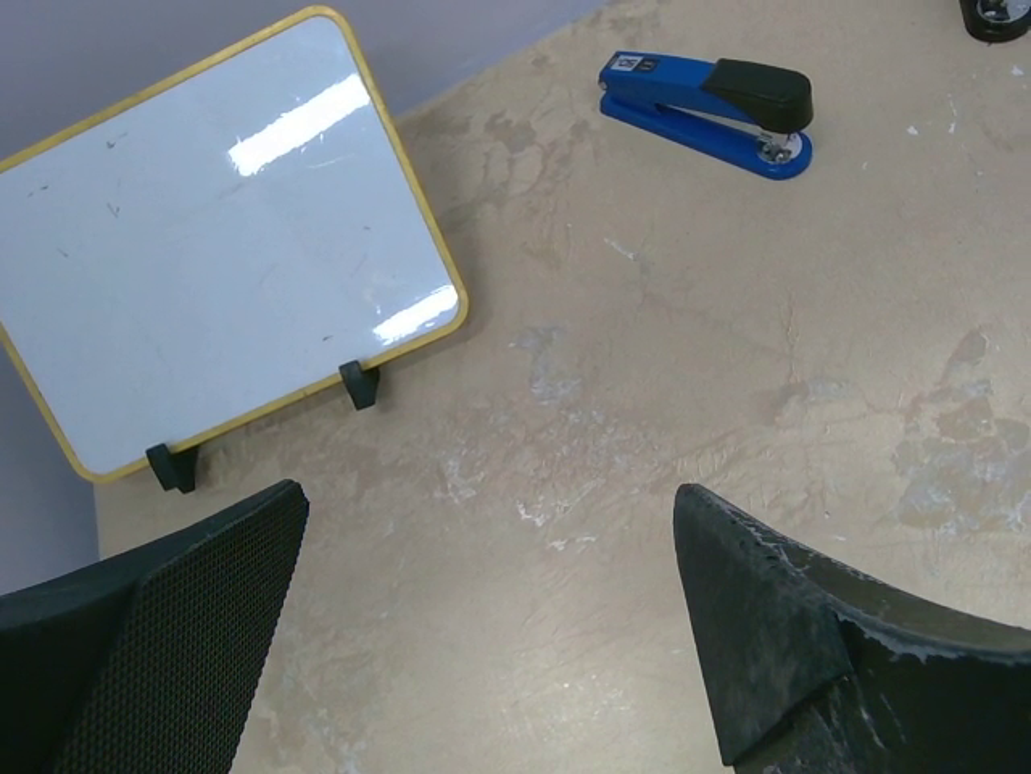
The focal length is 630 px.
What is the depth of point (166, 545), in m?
0.098
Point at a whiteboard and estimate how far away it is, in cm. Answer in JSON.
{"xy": [223, 241], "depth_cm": 39.9}
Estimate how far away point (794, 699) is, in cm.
8.4
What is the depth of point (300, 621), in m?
0.391
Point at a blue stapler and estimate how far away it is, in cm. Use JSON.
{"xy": [688, 100], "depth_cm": 40.1}
